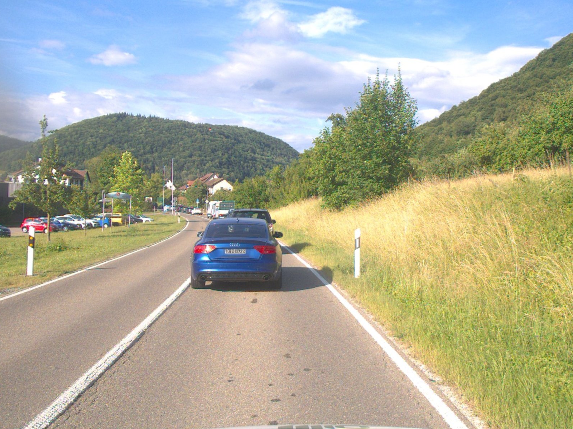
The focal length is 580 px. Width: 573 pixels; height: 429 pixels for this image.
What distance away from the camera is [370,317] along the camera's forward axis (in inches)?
339

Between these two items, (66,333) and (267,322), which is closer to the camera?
(66,333)

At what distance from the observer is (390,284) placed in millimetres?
10918

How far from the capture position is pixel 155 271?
1485 centimetres

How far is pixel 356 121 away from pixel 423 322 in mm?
28326

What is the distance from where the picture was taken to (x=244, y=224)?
11.3 metres

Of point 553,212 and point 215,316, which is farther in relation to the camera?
point 553,212

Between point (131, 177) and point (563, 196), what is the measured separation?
55.0m

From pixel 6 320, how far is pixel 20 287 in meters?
3.84

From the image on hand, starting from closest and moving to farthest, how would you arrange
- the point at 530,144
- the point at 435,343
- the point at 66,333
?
the point at 435,343, the point at 66,333, the point at 530,144

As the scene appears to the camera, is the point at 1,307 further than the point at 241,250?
No

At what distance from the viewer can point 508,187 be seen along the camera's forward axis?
768 inches

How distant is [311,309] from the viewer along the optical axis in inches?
364

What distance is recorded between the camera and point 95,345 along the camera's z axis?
6762mm

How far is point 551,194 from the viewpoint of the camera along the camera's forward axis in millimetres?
13876

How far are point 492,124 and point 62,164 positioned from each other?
3953cm

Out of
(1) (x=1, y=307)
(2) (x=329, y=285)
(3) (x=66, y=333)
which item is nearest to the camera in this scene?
(3) (x=66, y=333)

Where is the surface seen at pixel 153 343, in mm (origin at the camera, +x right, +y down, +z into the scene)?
(-1547, 1434, 6763)

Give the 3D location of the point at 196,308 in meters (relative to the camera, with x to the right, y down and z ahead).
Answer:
(-1.43, 1.42, 9.15)

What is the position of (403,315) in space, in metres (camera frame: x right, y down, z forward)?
(1.66, 1.37, 8.21)

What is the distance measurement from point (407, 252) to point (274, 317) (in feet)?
20.7

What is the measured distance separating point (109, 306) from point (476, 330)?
18.9ft

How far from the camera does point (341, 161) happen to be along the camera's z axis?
134ft
